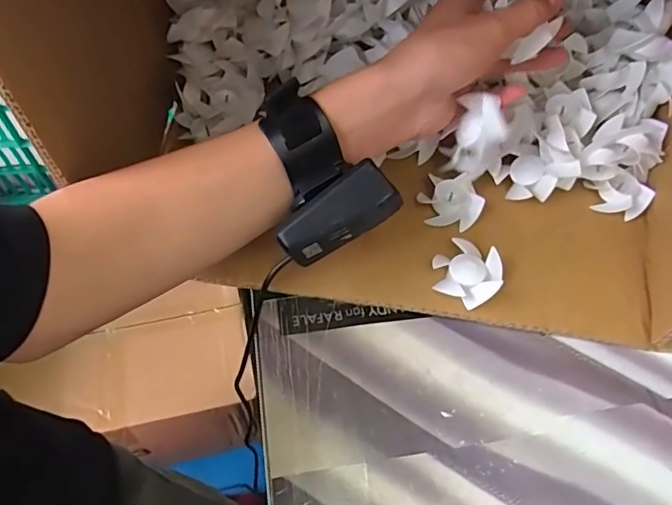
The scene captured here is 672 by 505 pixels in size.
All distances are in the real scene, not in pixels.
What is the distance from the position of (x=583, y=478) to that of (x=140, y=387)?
0.639 meters

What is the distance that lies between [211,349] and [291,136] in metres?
0.571

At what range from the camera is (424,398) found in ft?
1.044

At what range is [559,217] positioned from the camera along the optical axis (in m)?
0.387

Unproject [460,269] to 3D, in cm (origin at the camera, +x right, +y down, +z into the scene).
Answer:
(8.3, 1.2, 34.1)

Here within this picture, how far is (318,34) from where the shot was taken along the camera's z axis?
41.4cm

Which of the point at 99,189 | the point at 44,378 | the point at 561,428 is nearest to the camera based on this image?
the point at 99,189

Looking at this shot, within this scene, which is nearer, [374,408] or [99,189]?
[99,189]

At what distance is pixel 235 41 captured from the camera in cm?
40.7

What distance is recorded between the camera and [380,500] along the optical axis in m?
0.285

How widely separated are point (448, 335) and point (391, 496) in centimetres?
10.7

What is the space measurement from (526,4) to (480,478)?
279mm

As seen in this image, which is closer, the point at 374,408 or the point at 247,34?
the point at 374,408

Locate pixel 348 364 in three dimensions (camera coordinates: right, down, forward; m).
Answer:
(0.008, 0.071, 0.327)

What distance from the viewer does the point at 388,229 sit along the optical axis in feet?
1.240

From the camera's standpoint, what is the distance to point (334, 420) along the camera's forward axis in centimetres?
30.8

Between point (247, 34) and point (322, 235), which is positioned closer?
point (322, 235)

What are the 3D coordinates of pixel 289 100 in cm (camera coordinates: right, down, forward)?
(-2.6, -8.5, 28.7)

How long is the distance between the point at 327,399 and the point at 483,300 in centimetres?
11.9

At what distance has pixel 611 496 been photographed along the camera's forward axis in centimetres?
29.3

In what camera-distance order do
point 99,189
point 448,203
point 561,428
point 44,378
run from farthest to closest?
point 44,378 → point 448,203 → point 561,428 → point 99,189

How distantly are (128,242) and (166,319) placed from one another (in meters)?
0.582

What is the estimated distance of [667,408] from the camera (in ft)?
1.057
